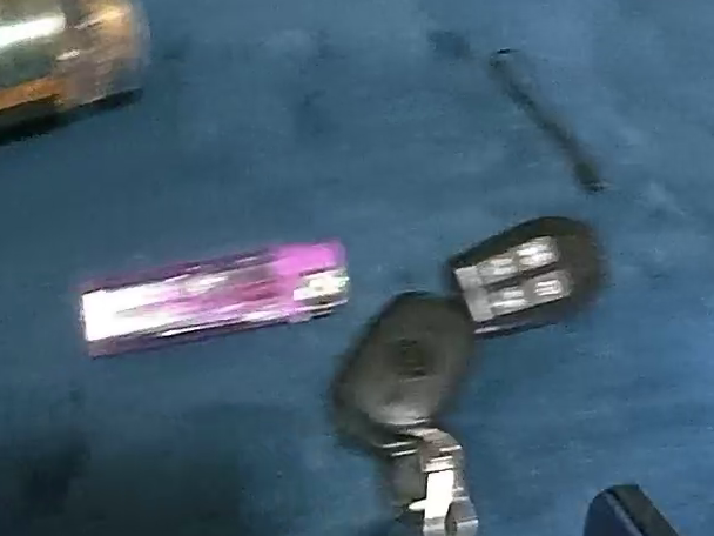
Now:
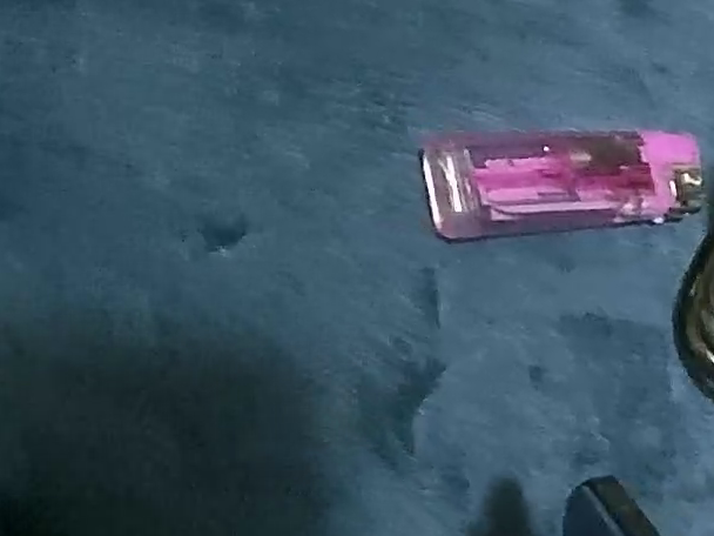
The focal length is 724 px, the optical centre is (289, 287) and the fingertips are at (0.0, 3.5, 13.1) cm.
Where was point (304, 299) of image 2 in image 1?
out of view
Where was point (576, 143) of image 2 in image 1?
[207, 270]
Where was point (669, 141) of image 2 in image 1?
[306, 253]
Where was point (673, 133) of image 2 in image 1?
[318, 243]
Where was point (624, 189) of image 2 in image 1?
[253, 301]
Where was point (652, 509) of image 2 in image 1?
out of view
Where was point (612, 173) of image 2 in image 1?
[242, 290]
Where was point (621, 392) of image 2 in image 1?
[250, 464]
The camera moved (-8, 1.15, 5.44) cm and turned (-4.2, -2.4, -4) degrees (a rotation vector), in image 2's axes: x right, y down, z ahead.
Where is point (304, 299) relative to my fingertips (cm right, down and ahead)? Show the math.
In image 1: out of view, so can't triangulate
Depth: about 13.8 cm
Right of the camera = (x - centre x) * depth / focal length = (304 - 289) * 13.8 / 724 = 0.3 cm
Down from the camera = (y - centre y) * depth / focal length = (299 - 287) * 13.8 / 724 = 0.2 cm
Offset = (right, down, depth) - fingertips = (0.3, 0.2, 13.8) - (0.0, 3.5, 13.1) = (0.3, -3.3, 0.7) cm
Would closing now pinch that exact spot? no
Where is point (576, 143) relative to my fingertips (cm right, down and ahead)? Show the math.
In image 1: (207, 270)
Lens distortion: large, but it mostly cancels out here
Corrected for the turn = (207, 270) rotated by (4.2, 2.4, 4) degrees = (241, 212)
Shift in x = 241 - 576 = -335 px
Pixels from centre = 241 - 289 = -48 px
Depth = (focal length * move right - pixels from centre * move ahead) / shift = (724 * (-8) - (-48) * 5.44) / (-335) = (-5792 - (-261.12)) / (-335) = -5530.88 / (-335) = 16.5 cm
Right of the camera: about 7.0 cm
Down from the camera: about -3.5 cm
Offset = (right, down, depth) - fingertips = (7.0, -3.5, 16.5) - (0.0, 3.5, 13.1) = (7.0, -7.0, 3.4) cm
Would closing now pinch that exact spot? no
